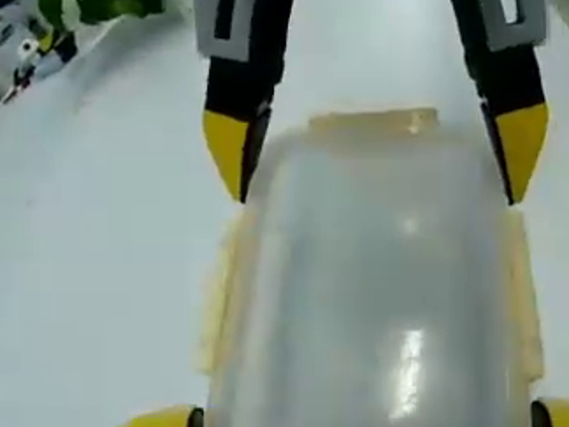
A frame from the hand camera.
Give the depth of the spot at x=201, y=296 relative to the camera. 22.8 cm.
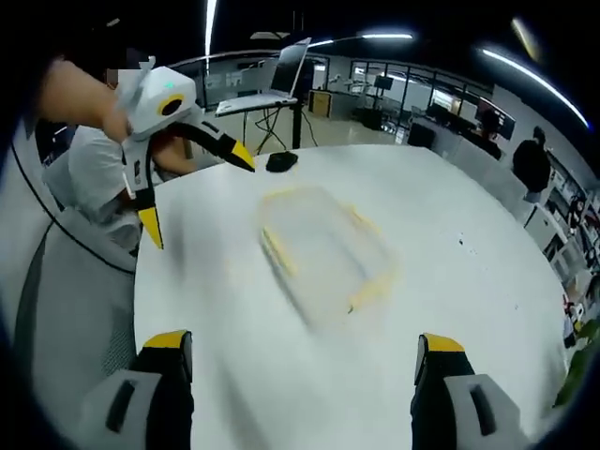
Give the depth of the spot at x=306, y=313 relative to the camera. 22.3 cm.
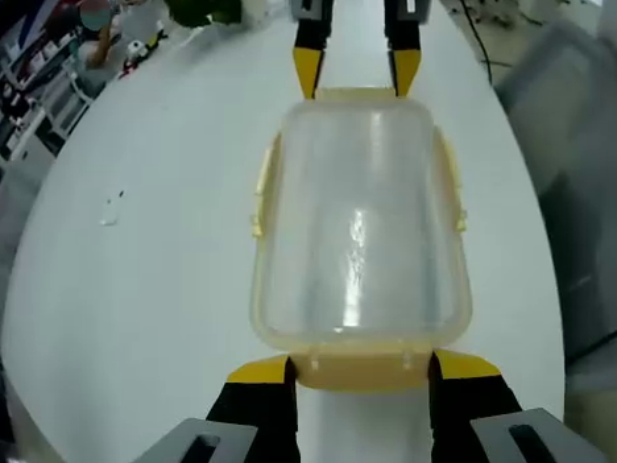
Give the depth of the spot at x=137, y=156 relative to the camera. 42.7 cm.
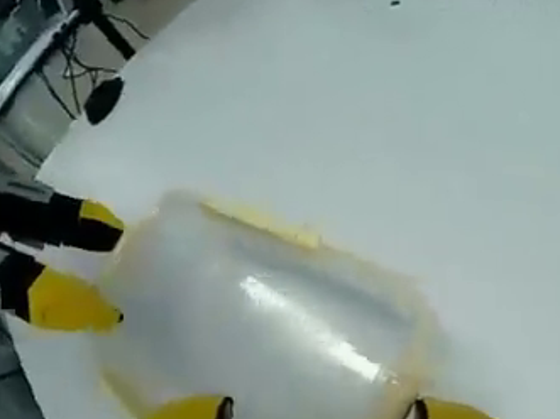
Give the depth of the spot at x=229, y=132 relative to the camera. 33.8 cm.
